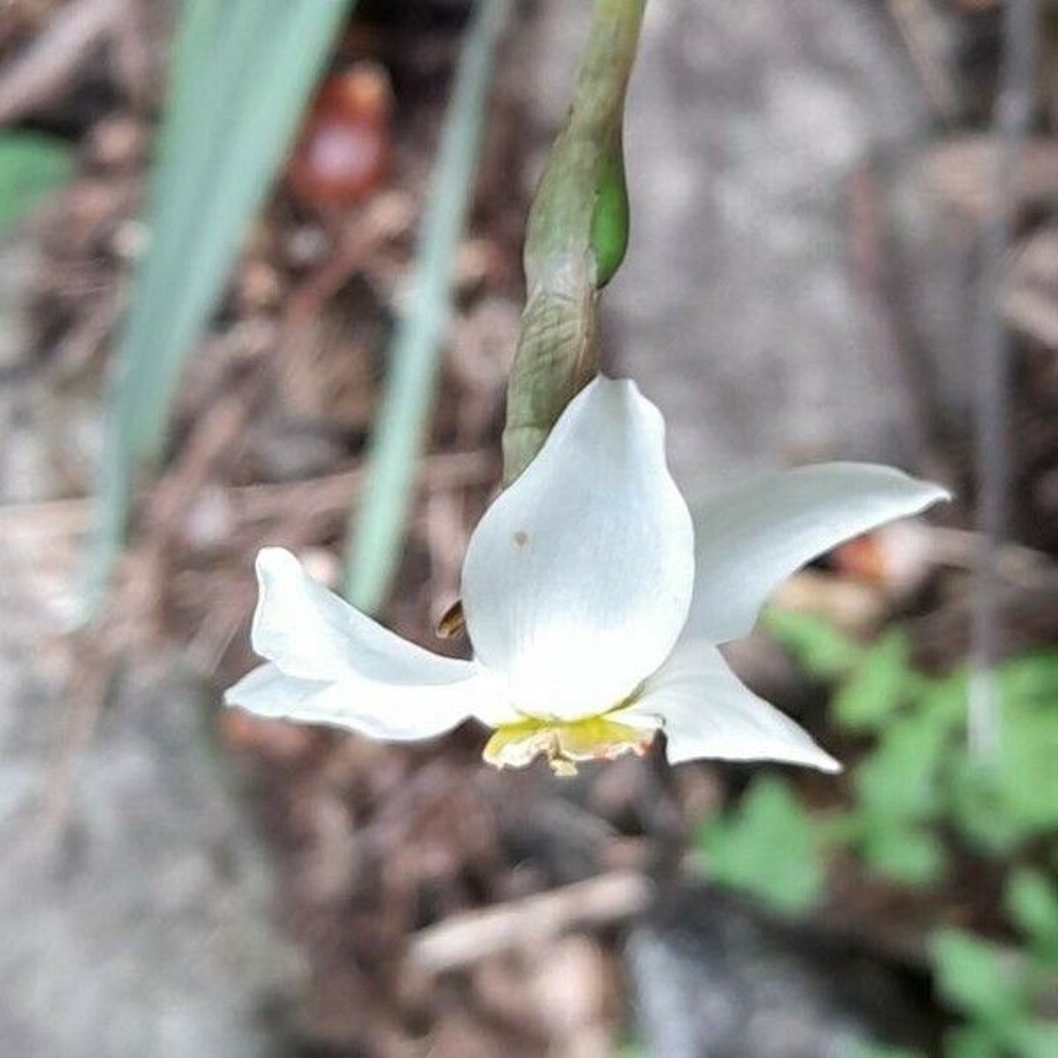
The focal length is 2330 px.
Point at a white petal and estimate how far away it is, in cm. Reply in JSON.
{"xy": [582, 561], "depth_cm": 12.4}
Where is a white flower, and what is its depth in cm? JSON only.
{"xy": [581, 605], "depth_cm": 12.6}
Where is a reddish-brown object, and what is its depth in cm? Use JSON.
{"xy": [344, 140], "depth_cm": 25.1}
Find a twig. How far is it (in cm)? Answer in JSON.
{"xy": [529, 921], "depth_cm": 26.2}
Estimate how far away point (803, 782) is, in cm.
25.4
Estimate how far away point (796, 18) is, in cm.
25.6
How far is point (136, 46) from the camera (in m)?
0.256
